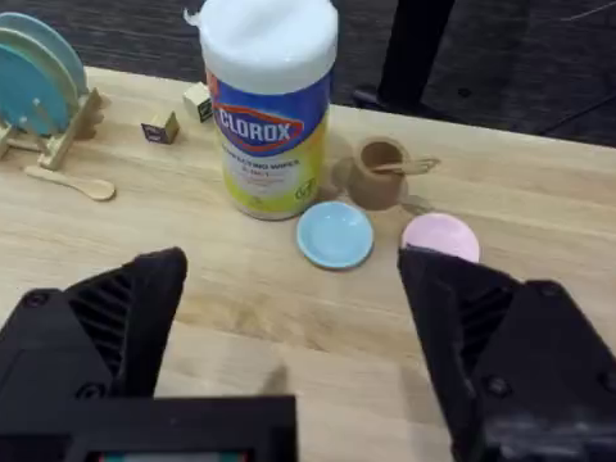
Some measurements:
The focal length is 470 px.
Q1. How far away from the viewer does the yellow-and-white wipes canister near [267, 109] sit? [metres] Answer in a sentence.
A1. The yellow-and-white wipes canister near [267, 109] appears at a camera distance of 0.360 metres.

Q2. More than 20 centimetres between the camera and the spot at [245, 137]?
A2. yes

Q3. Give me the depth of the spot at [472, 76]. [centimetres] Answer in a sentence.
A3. The camera is separated from the spot at [472, 76] by 193.1 centimetres.

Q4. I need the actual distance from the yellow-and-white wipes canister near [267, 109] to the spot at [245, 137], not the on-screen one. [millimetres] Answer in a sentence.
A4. The distance of the yellow-and-white wipes canister near [267, 109] from the spot at [245, 137] is about 44 millimetres.

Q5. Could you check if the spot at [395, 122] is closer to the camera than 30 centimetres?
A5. no

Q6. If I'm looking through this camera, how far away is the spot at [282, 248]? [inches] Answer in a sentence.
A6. The estimated depth of the spot at [282, 248] from the camera is 19.5 inches.

